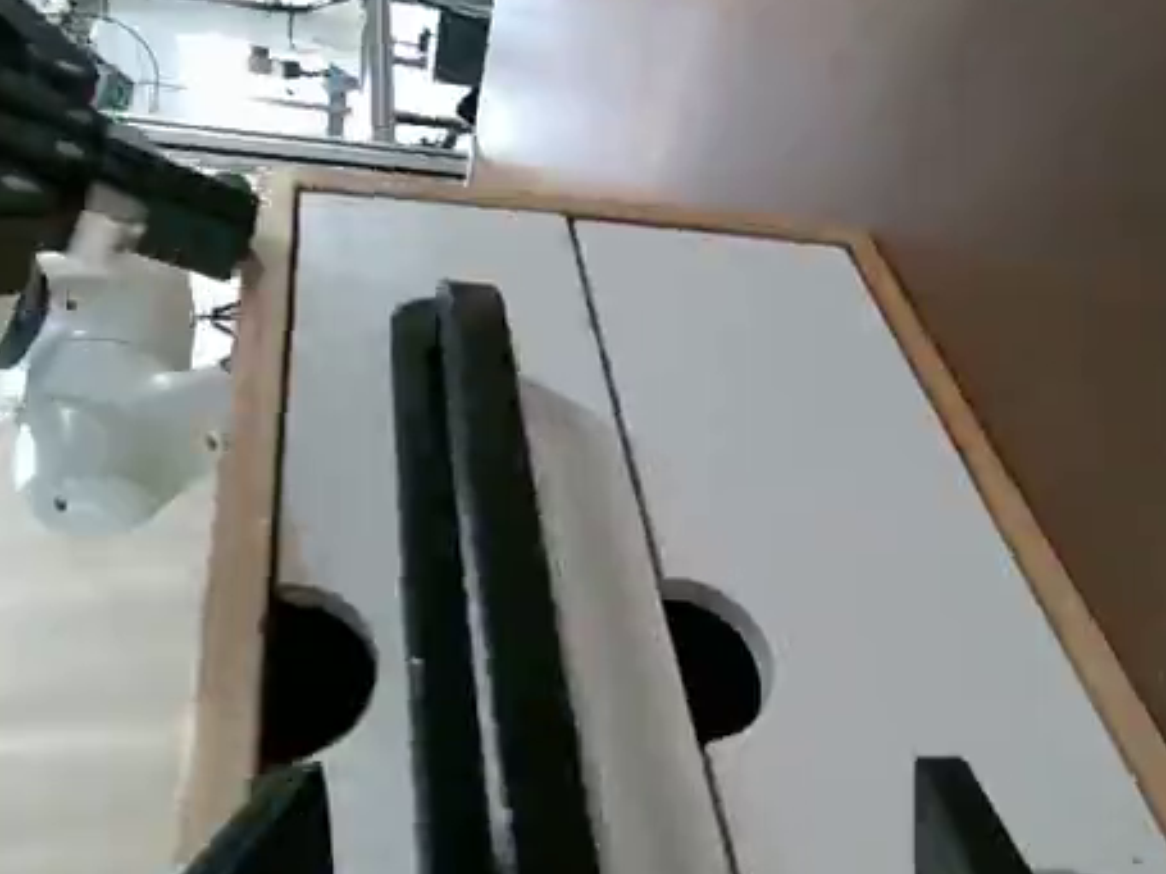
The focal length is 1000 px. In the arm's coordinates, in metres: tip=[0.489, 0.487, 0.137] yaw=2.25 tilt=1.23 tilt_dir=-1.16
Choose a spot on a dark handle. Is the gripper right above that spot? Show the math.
Dark handle: pixel (485, 644)
Where the gripper would land: (630, 764)
Error right in the image ≈ -0.013 m
Error up in the image ≈ 0.018 m
Image right, in the arm's axes = (cos(yaw), sin(yaw)) = (cos(2.25), sin(2.25)) = (-0.628, 0.778)
Image up, in the arm's axes = (-sin(yaw), cos(yaw)) = (-0.778, -0.628)
Move = error right × image right + error up × image up = -0.013 × (-0.628, 0.778) + 0.018 × (-0.778, -0.628) = (-0.006, -0.021) m
Goal = tip + move = (0.489, 0.487) + (-0.006, -0.021) = (0.483, 0.466) m
Distance to move = √((-0.006)² + (-0.021)²) = 0.022 m
Lined up (within 0.02 m)? 0.022 ≥ 0.02, so no
